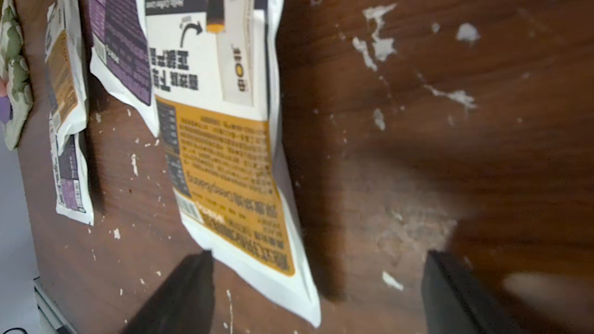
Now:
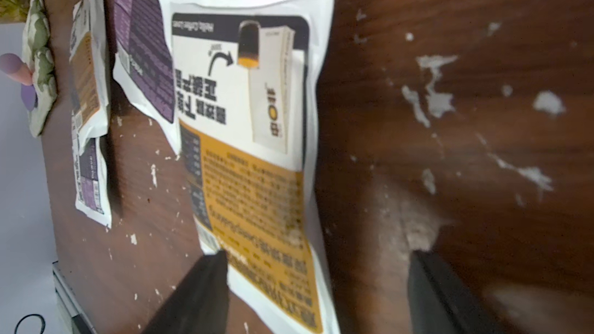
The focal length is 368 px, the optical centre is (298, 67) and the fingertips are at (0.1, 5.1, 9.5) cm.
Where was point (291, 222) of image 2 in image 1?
[260, 170]
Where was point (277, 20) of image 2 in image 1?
out of view
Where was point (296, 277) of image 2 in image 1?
[268, 223]
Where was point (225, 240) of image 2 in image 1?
[203, 203]
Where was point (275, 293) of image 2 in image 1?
[251, 245]
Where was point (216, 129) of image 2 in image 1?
[190, 96]
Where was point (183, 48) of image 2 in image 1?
[156, 25]
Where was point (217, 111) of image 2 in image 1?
[190, 79]
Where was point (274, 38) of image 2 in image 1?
[237, 2]
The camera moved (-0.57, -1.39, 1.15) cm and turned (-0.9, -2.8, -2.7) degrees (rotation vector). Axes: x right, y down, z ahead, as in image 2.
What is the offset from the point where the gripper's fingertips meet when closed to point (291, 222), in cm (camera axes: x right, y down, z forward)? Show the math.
Same point in image 1: (260, 170)
Lens distortion: small
With the camera's turn undone = (260, 170) rotated by (0.9, 2.8, 2.7) degrees = (274, 162)
Shift in y = 162 - 222 = -60 px
Pixels from centre = 162 - 67 = 95 px
Depth = (focal length * move down - pixels from centre * move ahead) / shift = (368 * (-1.39) - 95 * 1.15) / (-60) = (-511.52 - 109.25) / (-60) = -620.77 / (-60) = 10.3 cm
Right of the camera: about -0.2 cm
Down from the camera: about 4.1 cm
From the fingertips = (right, down, depth) - fingertips = (-0.2, 4.1, 10.3) - (0.1, 5.1, 9.5) = (-0.3, -1.0, 0.8) cm
Would closing now pinch that exact spot? maybe
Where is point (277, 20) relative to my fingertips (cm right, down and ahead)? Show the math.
Same point in image 1: out of view, so can't triangulate
Estimated depth: about 10.5 cm
Right of the camera = (x - centre x) * depth / focal length = (277 - 298) * 10.5 / 368 = -0.6 cm
Down from the camera = (y - centre y) * depth / focal length = (20 - 67) * 10.5 / 368 = -1.3 cm
From the fingertips = (right, down, depth) - fingertips = (-0.6, -1.3, 10.5) - (0.1, 5.1, 9.5) = (-0.7, -6.4, 1.0) cm
Would closing now pinch that exact spot? no
